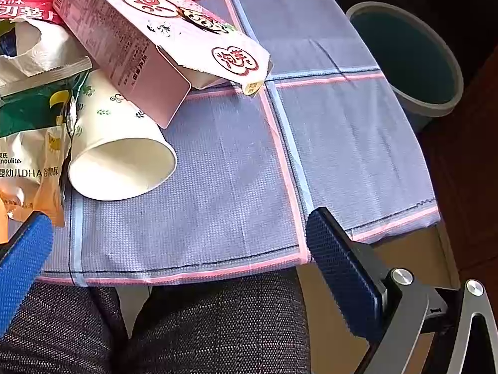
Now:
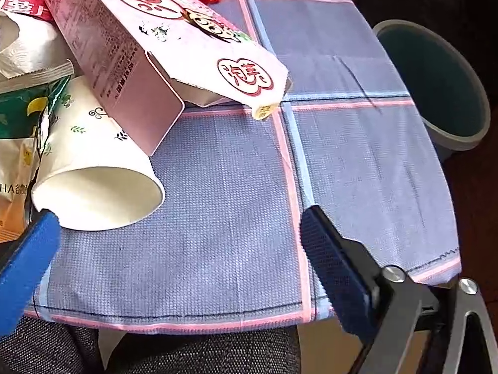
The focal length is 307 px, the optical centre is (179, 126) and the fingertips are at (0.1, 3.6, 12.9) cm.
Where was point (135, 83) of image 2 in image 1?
[149, 71]
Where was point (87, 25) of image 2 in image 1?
[100, 27]
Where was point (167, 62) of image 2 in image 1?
[174, 52]
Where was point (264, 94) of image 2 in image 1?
[251, 74]
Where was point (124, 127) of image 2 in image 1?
[141, 107]
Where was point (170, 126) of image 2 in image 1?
[179, 105]
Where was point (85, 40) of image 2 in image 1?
[100, 39]
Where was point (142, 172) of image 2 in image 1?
[160, 142]
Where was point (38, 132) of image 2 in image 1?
[65, 118]
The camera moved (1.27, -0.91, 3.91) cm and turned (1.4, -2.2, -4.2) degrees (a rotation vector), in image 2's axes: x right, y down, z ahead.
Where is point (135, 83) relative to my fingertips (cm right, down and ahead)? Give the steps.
In image 1: (149, 71)
Lens distortion: small
With the camera's turn undone = (149, 71) rotated by (-1.4, 2.2, 4.2) degrees = (165, 77)
Shift in x = 165 - 135 = 30 px
Pixels from centre = 165 - 179 = -14 px
Depth = (focal length * move right - pixels from centre * move ahead) / shift = (307 * 1.27 - (-14) * 3.91) / 30 = (389.89 - (-54.74)) / 30 = 444.63 / 30 = 14.8 cm
Right of the camera = (x - centre x) * depth / focal length = (135 - 179) * 14.8 / 307 = -2.1 cm
Down from the camera = (y - centre y) * depth / focal length = (83 - 126) * 14.8 / 307 = -2.1 cm
From the fingertips = (right, down, depth) - fingertips = (-2.1, -2.1, 14.8) - (0.1, 3.6, 12.9) = (-2.2, -5.7, 1.9) cm
Would closing now pinch that exact spot? no
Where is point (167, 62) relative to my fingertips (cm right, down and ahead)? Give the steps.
In image 1: (174, 52)
Lens distortion: small
With the camera's turn undone = (174, 52) rotated by (-1.4, 2.2, 4.2) degrees = (191, 60)
Shift in x = 191 - 167 = 24 px
Pixels from centre = 191 - 179 = 12 px
Depth = (focal length * move right - pixels from centre * move ahead) / shift = (307 * 1.27 - 12 * 3.91) / 24 = (389.89 - 46.92) / 24 = 342.97 / 24 = 14.3 cm
Right of the camera = (x - centre x) * depth / focal length = (167 - 179) * 14.3 / 307 = -0.6 cm
Down from the camera = (y - centre y) * depth / focal length = (62 - 126) * 14.3 / 307 = -3.0 cm
From the fingertips = (right, down, depth) - fingertips = (-0.6, -3.0, 14.3) - (0.1, 3.6, 12.9) = (-0.7, -6.6, 1.4) cm
Would closing now pinch that exact spot? no
